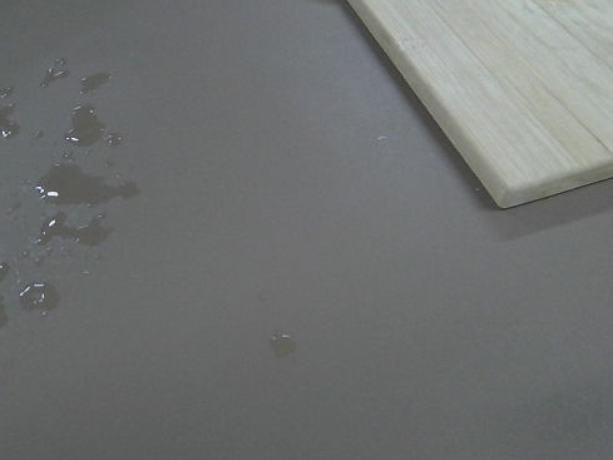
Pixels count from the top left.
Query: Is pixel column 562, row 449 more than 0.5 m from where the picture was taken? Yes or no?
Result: no
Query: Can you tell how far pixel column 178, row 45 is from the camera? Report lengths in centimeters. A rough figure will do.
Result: 45 cm
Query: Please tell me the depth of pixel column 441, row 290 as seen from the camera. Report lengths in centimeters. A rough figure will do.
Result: 29 cm
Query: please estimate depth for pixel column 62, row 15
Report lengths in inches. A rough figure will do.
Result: 20 in
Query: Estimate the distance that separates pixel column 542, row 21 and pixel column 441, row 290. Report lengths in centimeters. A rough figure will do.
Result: 23 cm
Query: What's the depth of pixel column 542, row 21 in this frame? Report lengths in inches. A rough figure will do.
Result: 16 in
